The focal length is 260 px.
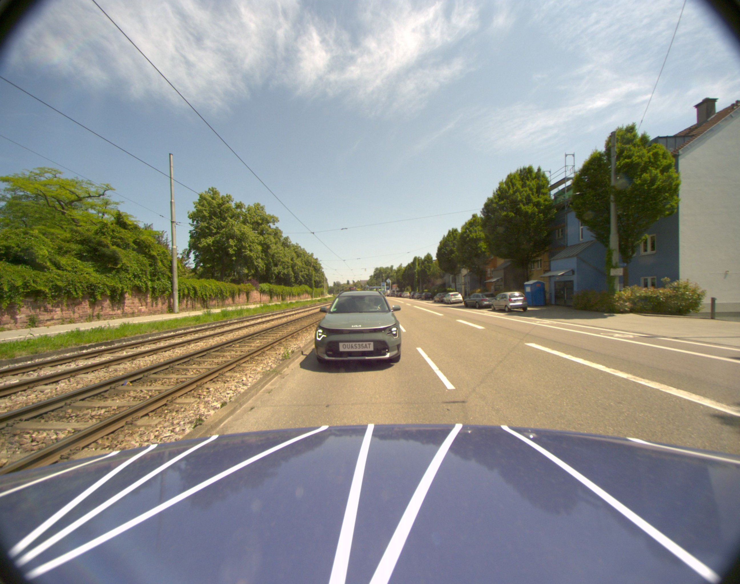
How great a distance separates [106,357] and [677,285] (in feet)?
85.7

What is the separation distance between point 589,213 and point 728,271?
26.9 ft

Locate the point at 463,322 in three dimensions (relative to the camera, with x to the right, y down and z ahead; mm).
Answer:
(4479, 1368, 12682)

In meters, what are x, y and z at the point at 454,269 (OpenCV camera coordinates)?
(14.58, -4.40, 45.94)

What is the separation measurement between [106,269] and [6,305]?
16.2 ft

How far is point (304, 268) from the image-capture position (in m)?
72.6

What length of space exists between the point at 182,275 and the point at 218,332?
14409 mm

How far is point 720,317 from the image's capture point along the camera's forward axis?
49.8ft

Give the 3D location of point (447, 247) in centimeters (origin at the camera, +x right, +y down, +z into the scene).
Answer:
(1360, -854, 4653)

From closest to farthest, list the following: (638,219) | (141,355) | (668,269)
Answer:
(141,355) → (638,219) → (668,269)

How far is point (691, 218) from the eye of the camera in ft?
49.7

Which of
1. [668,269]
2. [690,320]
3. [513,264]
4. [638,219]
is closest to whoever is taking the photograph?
[690,320]

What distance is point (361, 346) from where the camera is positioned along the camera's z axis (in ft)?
15.6

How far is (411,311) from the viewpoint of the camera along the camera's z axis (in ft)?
68.1

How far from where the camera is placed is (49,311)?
11.8 metres

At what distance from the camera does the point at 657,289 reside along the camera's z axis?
51.4 ft

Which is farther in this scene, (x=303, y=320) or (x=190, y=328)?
(x=303, y=320)

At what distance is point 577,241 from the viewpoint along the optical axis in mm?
21345

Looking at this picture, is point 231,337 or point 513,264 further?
point 513,264

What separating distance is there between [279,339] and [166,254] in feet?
47.7

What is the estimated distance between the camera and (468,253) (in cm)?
3614

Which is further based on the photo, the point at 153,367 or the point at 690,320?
the point at 690,320

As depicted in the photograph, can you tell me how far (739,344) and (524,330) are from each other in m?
5.43
